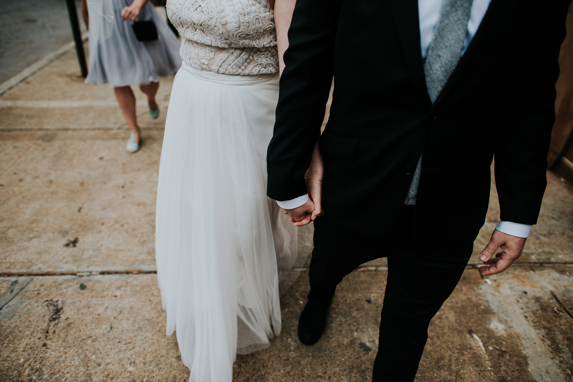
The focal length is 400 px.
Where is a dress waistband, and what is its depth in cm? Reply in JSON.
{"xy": [230, 77], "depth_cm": 114.6}
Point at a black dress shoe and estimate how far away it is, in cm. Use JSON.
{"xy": [313, 321], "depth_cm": 147.0}
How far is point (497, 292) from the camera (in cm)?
166.0
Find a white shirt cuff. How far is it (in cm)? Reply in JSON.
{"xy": [514, 228], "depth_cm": 97.6}
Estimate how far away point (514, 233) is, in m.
0.978
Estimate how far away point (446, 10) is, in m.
0.801
